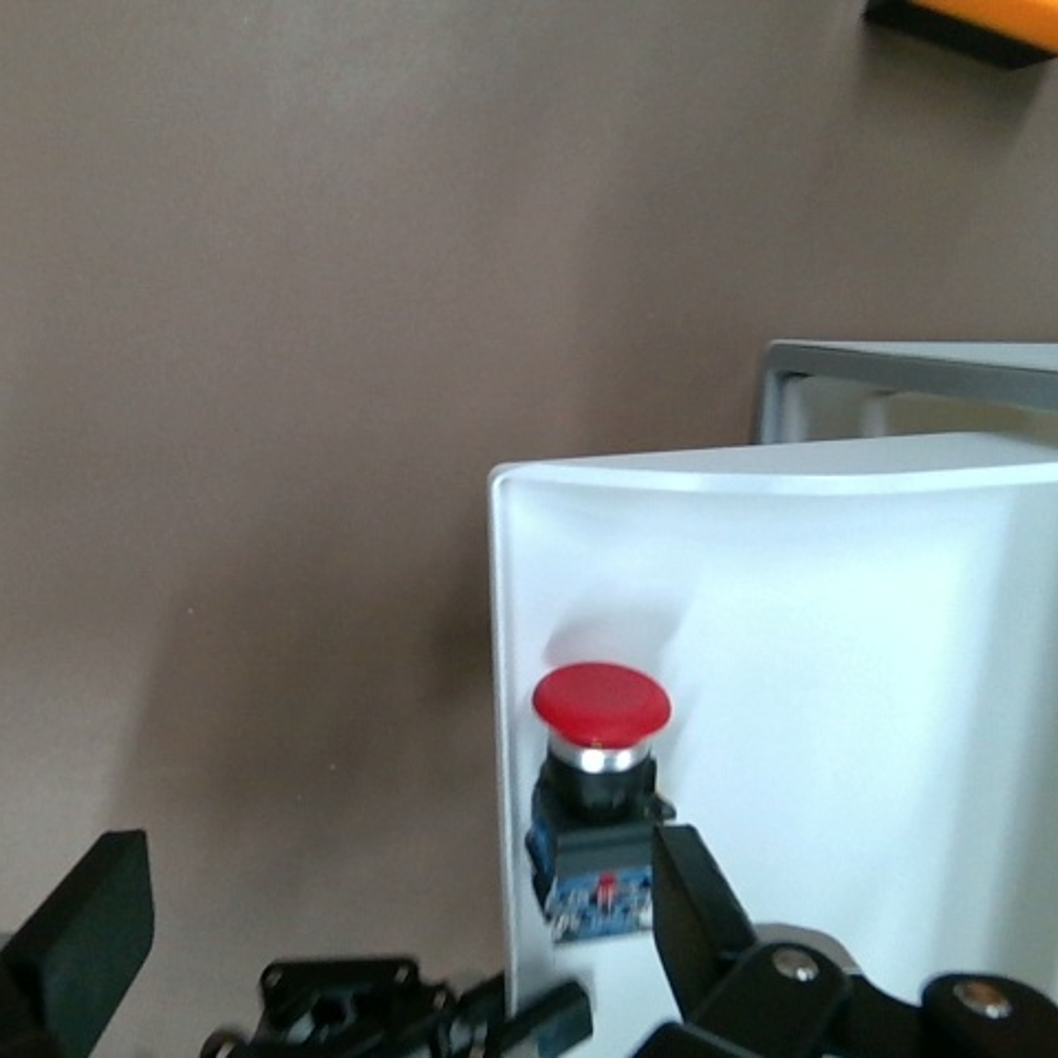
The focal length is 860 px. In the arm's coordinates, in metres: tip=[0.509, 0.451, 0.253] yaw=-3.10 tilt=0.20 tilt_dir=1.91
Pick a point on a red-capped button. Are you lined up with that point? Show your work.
Red-capped button: pixel (607, 706)
Where the gripper would land: (396, 496)
Offset right in the image ≈ 0.056 m
Offset up in the image ≈ -0.007 m
Image right, in the arm's axes = (cos(yaw), sin(yaw)) = (cos(-3.10), sin(-3.10)) = (-0.999, -0.042)
Image up, in the arm's axes = (-sin(yaw), cos(yaw)) = (0.042, -0.999)
Move = offset right · image right + offset up · image up = 0.056 · (-0.999, -0.042) + (-0.007) · (0.042, -0.999) = (-0.056, 0.005) m
Goal = tip + move = (0.509, 0.451) + (-0.056, 0.005) = (0.453, 0.456) m
Length of the move = √((-0.056)² + 0.005²) = 0.056 m
Lined up (within 0.02 m)? 0.056 ≥ 0.02, so no
